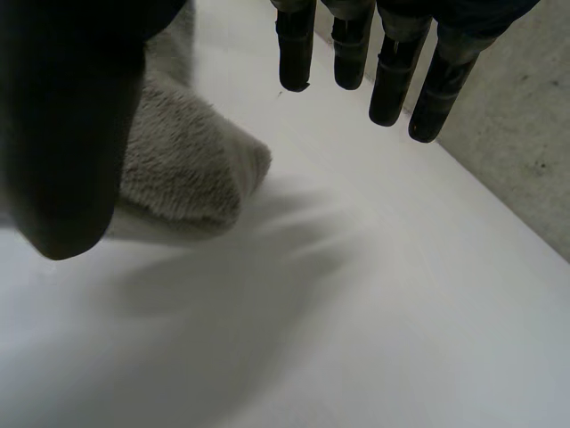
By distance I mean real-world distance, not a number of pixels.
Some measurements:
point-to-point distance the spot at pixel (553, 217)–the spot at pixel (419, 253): 30.0 cm.
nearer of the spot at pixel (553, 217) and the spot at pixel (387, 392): The spot at pixel (387, 392).
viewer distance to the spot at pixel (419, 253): 38.6 cm.
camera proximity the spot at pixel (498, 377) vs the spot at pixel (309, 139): The spot at pixel (498, 377).
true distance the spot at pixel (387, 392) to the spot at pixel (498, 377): 12.5 cm.
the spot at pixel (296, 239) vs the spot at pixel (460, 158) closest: The spot at pixel (296, 239).
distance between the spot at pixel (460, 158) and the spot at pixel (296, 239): 41.5 cm.
